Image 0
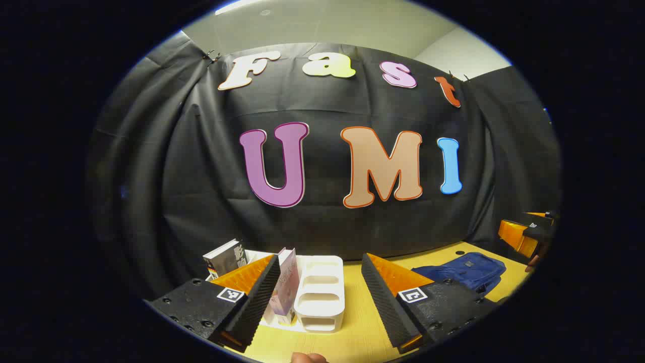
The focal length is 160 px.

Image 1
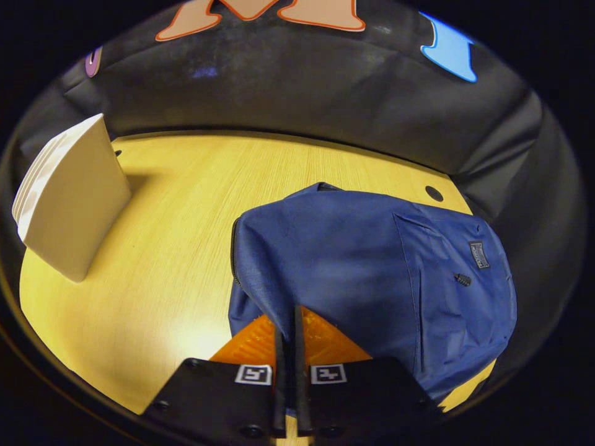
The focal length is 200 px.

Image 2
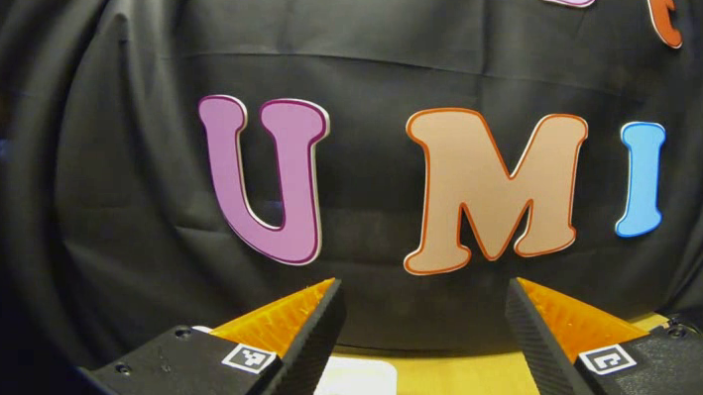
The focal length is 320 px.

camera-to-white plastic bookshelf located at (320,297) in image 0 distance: 26cm
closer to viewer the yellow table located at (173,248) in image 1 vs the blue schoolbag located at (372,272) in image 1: The blue schoolbag
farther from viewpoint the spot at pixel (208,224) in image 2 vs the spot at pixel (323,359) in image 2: The spot at pixel (208,224) in image 2
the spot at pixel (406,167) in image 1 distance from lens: 45cm
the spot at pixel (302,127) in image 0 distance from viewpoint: 44cm
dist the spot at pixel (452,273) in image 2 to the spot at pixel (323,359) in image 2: 45cm
